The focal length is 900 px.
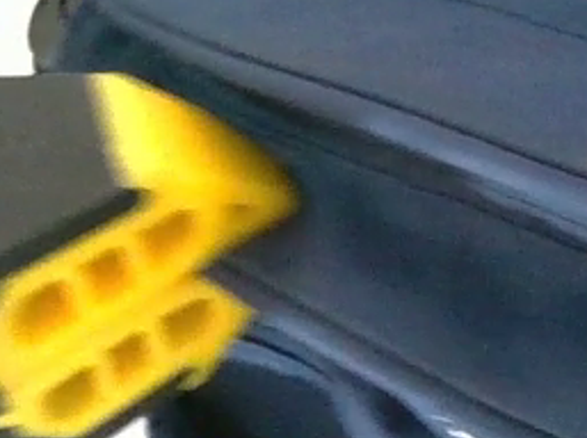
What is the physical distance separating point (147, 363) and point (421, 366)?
0.170 ft

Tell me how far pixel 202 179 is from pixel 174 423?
9.8 centimetres

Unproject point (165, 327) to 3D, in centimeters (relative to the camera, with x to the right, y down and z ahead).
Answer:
(-2.3, 2.0, 16.9)

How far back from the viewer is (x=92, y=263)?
0.154m

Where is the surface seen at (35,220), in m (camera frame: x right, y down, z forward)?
(-0.038, 0.000, 0.142)

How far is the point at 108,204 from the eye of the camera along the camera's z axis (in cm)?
14.6

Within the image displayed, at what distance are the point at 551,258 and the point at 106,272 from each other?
7.4 centimetres

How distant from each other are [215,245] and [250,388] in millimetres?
70

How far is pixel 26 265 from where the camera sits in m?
0.141

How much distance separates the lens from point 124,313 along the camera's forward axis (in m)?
0.157

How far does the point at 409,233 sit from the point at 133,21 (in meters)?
0.096

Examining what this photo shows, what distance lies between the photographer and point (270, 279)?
164mm

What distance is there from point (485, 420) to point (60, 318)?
0.070m

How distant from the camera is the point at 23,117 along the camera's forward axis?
16.3 centimetres

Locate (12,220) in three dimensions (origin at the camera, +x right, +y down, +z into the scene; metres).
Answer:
(-0.042, 0.000, 0.143)

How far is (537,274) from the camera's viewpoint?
144mm

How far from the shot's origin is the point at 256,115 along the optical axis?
187mm

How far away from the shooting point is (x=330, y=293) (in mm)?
160
